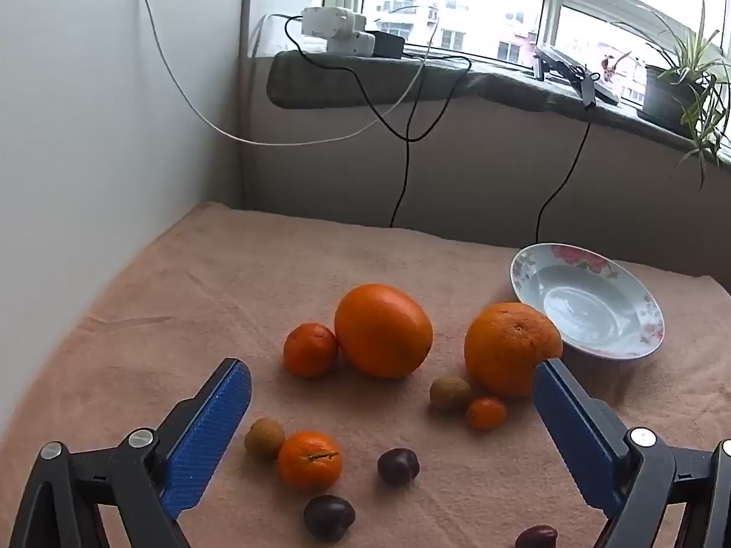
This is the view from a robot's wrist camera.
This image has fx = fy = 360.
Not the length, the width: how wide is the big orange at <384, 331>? About 7.2cm.
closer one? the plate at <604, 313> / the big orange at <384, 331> The big orange.
